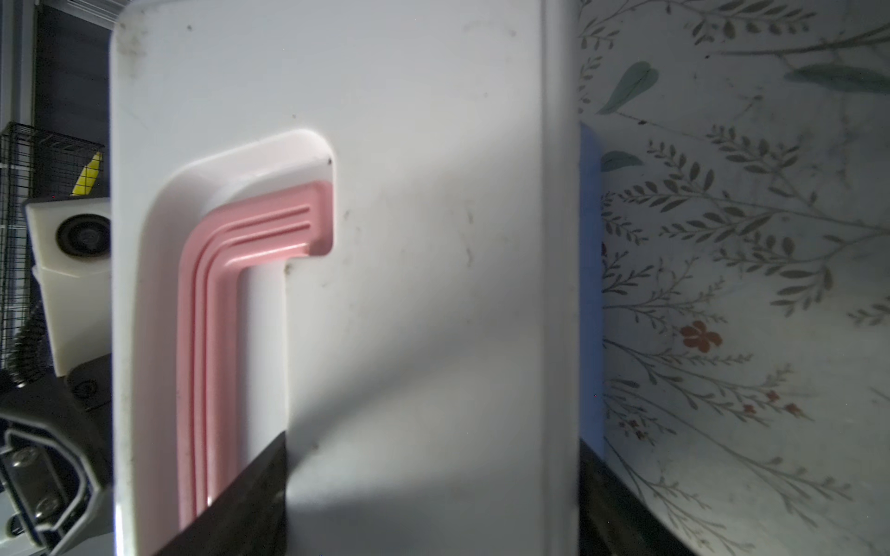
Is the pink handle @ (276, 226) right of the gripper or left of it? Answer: left
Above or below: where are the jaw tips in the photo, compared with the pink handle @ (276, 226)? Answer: below
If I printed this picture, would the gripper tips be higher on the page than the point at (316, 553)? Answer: yes
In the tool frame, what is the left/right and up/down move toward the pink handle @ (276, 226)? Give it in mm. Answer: left: 39 mm and up: 60 mm
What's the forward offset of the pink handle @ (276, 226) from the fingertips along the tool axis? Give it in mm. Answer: 17 mm
